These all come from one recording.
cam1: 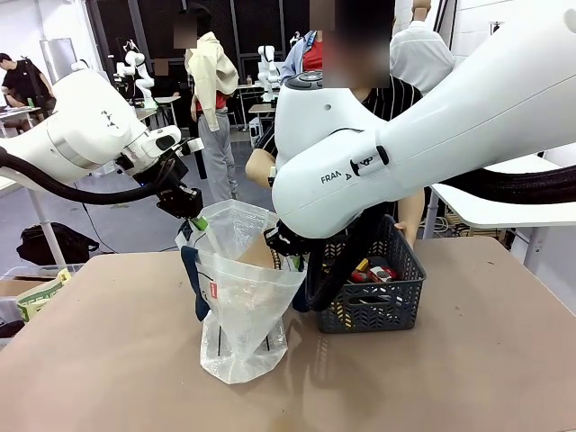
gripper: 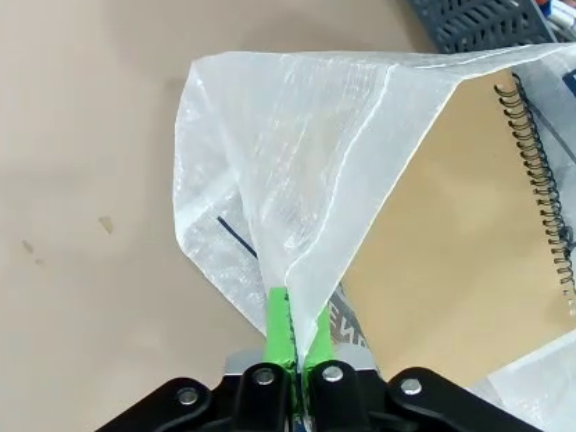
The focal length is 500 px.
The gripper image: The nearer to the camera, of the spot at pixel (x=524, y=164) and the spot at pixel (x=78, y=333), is the spot at pixel (x=524, y=164).
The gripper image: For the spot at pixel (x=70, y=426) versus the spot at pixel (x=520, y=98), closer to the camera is the spot at pixel (x=520, y=98).
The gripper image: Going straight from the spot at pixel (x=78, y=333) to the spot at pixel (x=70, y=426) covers 7.6 centimetres.
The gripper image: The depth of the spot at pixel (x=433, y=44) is 39.2 centimetres.
